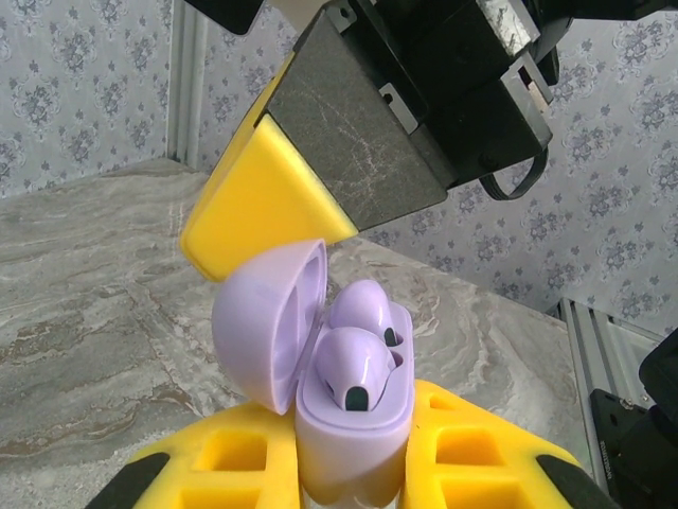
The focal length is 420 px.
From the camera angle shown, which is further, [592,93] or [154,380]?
[592,93]

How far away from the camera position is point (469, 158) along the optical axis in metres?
0.127

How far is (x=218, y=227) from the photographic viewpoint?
101mm

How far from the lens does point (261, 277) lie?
71 mm

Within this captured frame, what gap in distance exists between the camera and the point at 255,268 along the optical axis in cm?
7.4

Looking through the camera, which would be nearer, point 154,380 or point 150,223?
point 154,380

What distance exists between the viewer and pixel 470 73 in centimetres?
11.3

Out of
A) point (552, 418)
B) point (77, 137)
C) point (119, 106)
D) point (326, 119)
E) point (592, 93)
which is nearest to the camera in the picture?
point (326, 119)

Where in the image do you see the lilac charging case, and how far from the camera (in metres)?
(355,435), 0.062 metres

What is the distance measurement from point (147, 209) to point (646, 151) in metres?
0.677

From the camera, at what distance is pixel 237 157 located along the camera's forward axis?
0.096m

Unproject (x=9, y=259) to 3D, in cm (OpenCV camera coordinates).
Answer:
(-34.2, 0.4, 41.9)

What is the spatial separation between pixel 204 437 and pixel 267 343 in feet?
0.064

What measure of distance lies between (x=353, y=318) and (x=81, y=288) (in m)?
0.419

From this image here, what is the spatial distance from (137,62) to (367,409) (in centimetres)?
74.7

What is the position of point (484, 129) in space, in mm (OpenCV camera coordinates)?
(40, -36, 118)

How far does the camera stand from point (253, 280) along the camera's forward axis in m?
0.071

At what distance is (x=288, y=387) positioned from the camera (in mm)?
72
